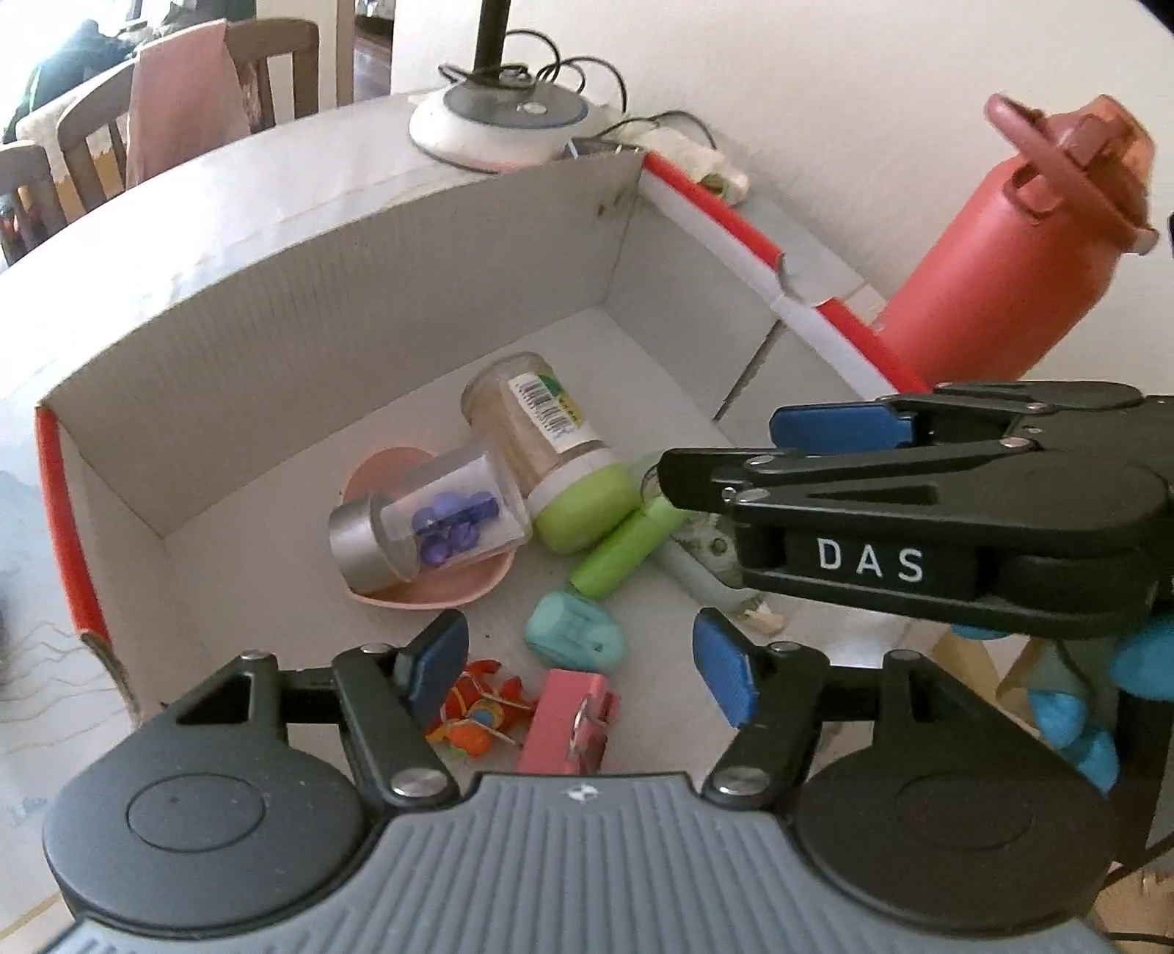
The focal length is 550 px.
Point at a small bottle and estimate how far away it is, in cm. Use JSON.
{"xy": [577, 488], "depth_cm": 19.9}
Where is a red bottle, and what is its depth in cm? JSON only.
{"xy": [955, 312], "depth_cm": 23.9}
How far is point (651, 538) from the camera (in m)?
0.21
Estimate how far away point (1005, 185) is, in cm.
17.2
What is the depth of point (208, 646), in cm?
17.4
